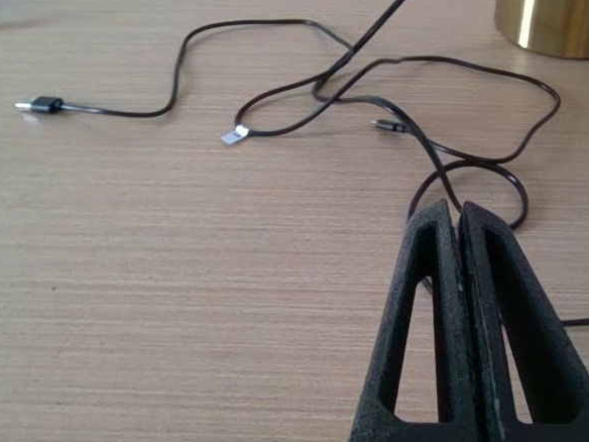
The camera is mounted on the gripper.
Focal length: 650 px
1. Let me know the depth of the point at (303, 4). (in centimeters)
57.9 centimetres
2. What distance is the point at (116, 139) from the camera at (centimeters)?
46.4 centimetres
3. Estimate the true distance between the point at (434, 186) and the point at (327, 58). (in centimeters)
16.5 centimetres
4. How long would a straight line from the point at (116, 139) to the point at (303, 4) be (centimeters)?
21.6 centimetres
